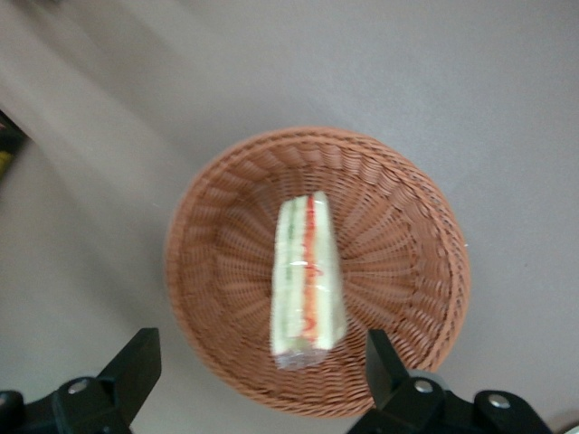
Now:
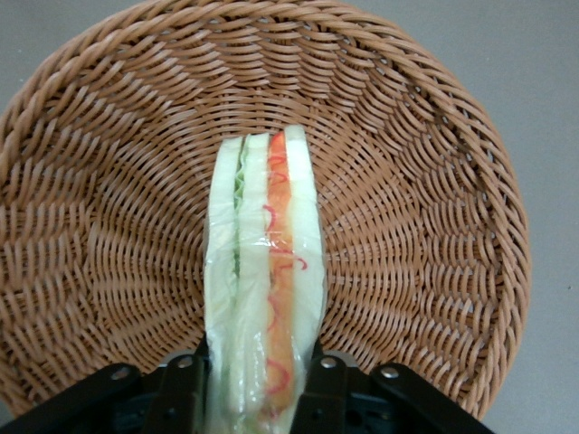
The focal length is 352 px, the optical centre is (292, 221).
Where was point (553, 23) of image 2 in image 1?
[487, 95]
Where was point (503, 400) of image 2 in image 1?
[486, 344]
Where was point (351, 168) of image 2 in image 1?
[361, 206]
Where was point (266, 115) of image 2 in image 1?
[306, 183]
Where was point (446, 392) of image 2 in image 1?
[428, 336]
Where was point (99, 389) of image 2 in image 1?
on the gripper
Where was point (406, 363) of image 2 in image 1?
[408, 321]
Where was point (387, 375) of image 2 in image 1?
on the gripper
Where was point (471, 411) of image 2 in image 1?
[442, 346]
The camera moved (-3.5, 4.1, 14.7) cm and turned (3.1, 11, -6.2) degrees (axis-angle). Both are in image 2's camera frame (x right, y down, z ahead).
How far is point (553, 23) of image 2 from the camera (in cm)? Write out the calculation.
Same point in image 1: (487, 95)
Lens distortion: small
Without the rotation = (487, 95) rotated by (-3.1, -11, 6.2) degrees = (414, 142)
Shift in x = 414 - 553 = -139 px
Pixels from centre = 414 - 292 = 122 px
Depth = (focal length * move right - pixels from centre * move ahead) / shift = (352 * (-3.5) - 122 * 14.7) / (-139) = (-1232 - 1793.4) / (-139) = -3025.4 / (-139) = 21.8 cm
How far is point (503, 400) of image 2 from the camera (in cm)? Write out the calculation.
Same point in image 1: (486, 344)
Lens distortion: small
Without the rotation = (486, 344) rotated by (-3.1, -11, 6.2) degrees = (394, 371)
Shift in x = 394 - 503 = -109 px
Pixels from centre = 394 - 292 = 102 px
Depth = (focal length * move right - pixels from centre * move ahead) / shift = (352 * (-3.5) - 102 * 14.7) / (-109) = (-1232 - 1499.4) / (-109) = -2731.4 / (-109) = 25.1 cm
